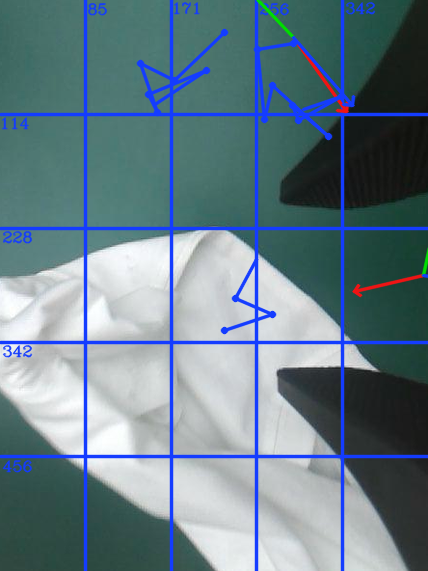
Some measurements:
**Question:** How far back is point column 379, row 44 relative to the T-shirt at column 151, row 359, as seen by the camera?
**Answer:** 5.3 centimeters.

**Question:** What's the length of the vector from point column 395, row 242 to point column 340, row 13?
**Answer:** 12.2 centimeters.

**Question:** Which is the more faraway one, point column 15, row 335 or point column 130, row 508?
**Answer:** Point column 130, row 508.

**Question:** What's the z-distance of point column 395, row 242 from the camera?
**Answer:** 25.7 centimeters.

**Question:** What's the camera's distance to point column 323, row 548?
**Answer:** 24.4 centimeters.

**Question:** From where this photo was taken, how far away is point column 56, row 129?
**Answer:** 23.9 centimeters.

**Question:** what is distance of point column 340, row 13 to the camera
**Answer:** 25.5 centimeters.

